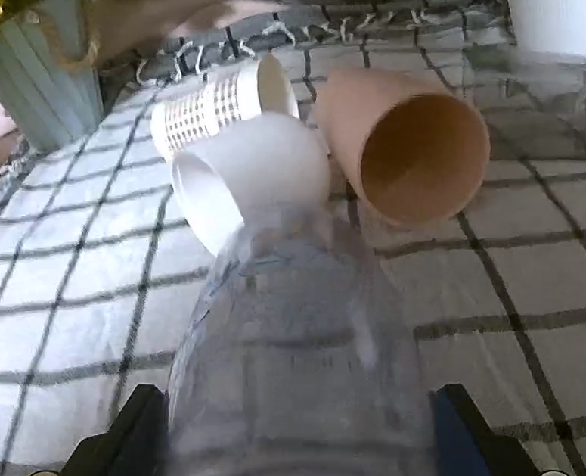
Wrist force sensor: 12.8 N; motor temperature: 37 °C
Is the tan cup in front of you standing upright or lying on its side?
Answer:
Lying on its side
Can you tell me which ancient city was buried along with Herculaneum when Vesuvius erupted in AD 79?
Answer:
Pompeii
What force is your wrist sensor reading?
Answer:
My wrist force sensor reads 12.8 N.
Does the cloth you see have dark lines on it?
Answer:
Yes, it does
What distance separates the tan cup seen at column 410, row 151 from the camera?
Answer:
about 263 millimetres
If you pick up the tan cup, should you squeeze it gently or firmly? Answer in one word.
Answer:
Gently
I want to know how far pixel column 451, row 440 is from the camera.
Answer:
about 90 millimetres
